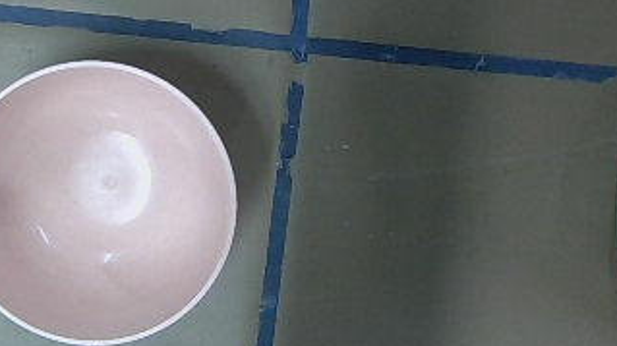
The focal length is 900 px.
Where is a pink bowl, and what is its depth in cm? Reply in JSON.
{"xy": [91, 186], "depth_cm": 51.9}
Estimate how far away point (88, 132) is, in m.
0.515
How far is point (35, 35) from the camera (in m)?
0.519
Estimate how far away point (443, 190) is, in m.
0.522
